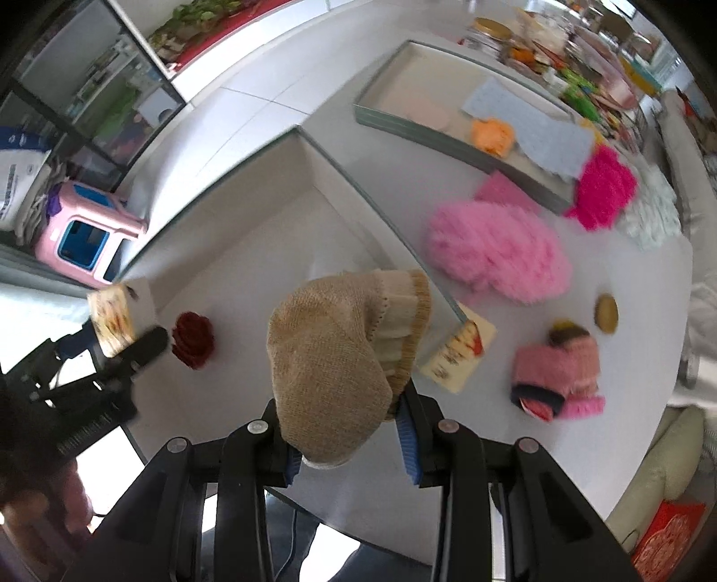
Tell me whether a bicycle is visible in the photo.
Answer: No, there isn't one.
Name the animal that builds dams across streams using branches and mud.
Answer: The beaver builds dams across streams using branches and mud.
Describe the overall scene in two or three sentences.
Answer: A gripper holds a tan knitted item above a large, shallow, light-colored box on a pale table. Fluffy pink items, a card and other small objects lie around it, with a second shallow box and a cluttered pile farther back. Part of another gripper is visible at the left, near a dark red flower-like object.
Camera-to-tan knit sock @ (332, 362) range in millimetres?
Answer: 79
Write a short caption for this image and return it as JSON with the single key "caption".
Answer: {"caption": "A gripper lifts a tan knitted item over a shallow box on a cluttered table"}
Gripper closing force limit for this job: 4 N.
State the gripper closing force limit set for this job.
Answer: The gripper closing force limit is 4 N.
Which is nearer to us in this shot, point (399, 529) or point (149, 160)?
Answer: point (399, 529)
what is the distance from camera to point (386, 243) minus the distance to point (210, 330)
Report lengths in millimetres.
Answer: -45
